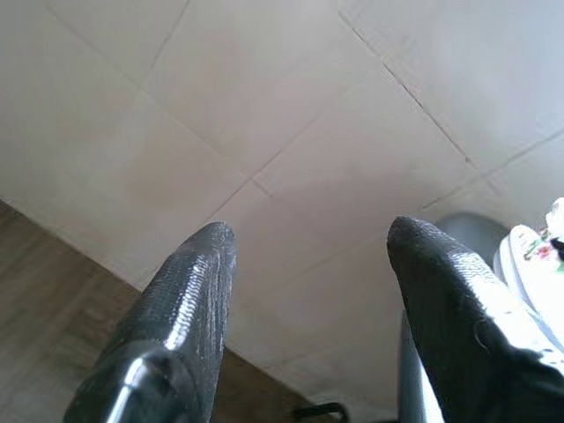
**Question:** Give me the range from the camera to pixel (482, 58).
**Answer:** About 0.376 m from the camera.

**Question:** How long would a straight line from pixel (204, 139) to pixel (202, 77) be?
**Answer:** ~0.090 m

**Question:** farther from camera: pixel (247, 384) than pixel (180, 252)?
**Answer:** Yep.

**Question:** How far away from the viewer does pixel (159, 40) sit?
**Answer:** It's about 0.434 m away.

